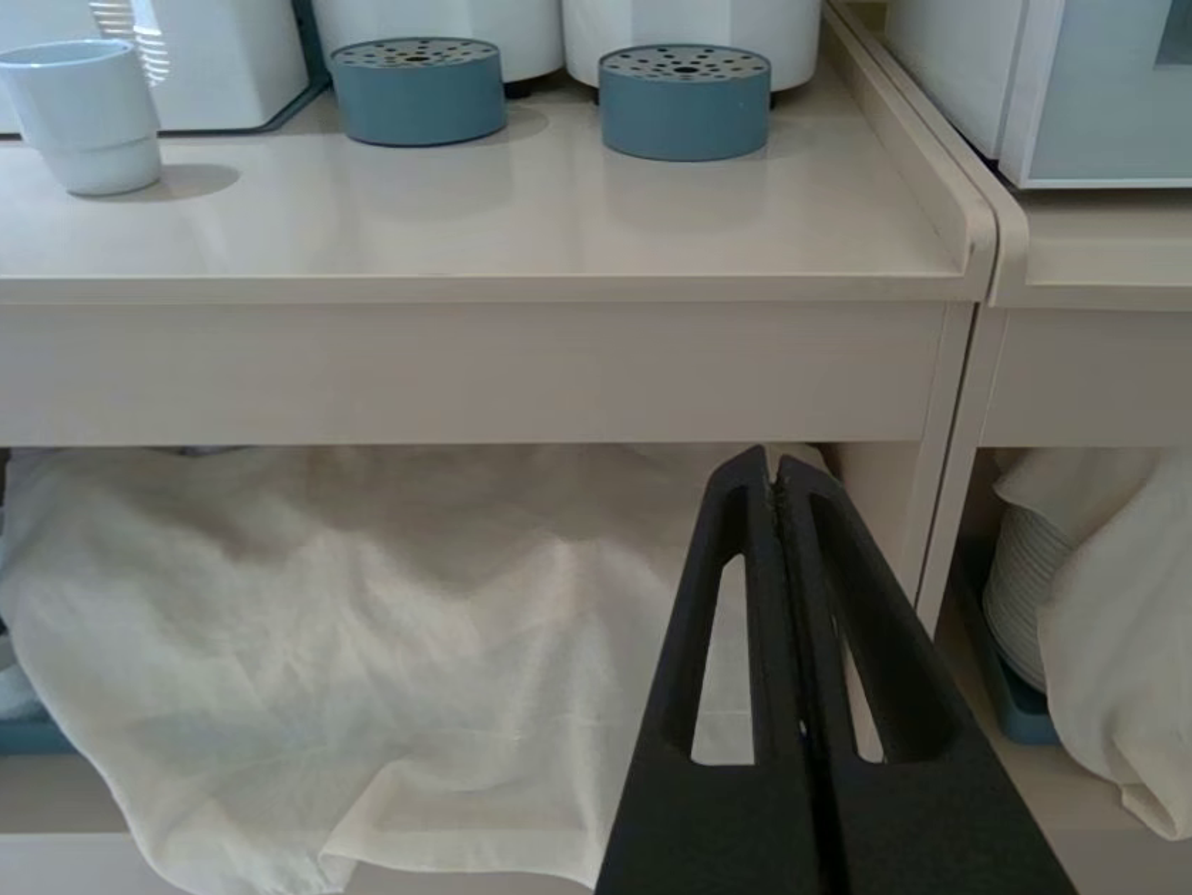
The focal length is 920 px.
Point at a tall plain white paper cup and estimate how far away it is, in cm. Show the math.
Location: (74, 83)
Edges: (23, 135), (150, 95)
Span in the image = sqrt((150 - 23)^2 + (135 - 95)^2) = 133 px
True span: about 7.3 cm
Distance from the camera = focal length * true span / span in the image = 920 * 7.3 / 133 = 50.5 cm
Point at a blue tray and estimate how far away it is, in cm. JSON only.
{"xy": [1023, 713], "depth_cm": 84.1}
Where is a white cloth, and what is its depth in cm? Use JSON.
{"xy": [340, 631], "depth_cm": 75.2}
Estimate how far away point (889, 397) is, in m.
0.519
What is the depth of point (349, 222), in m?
0.527
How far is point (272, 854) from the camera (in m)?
0.768
